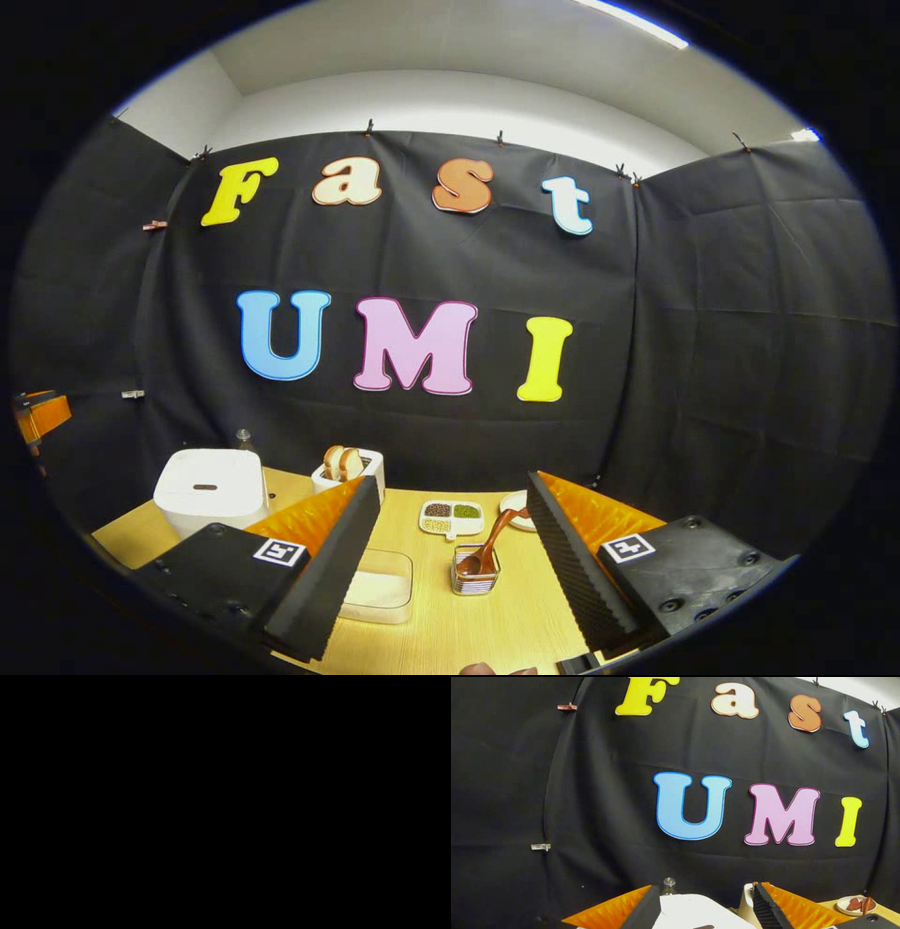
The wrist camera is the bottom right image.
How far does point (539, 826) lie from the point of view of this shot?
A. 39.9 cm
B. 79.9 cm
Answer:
B
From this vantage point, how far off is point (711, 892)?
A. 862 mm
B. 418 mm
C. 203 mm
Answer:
A
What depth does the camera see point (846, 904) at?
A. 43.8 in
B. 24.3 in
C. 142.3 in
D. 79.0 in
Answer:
B
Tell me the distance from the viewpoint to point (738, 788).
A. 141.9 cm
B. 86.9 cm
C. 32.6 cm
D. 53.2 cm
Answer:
B
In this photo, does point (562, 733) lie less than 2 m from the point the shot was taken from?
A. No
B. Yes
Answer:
B
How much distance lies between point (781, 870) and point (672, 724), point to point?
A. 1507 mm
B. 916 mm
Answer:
B
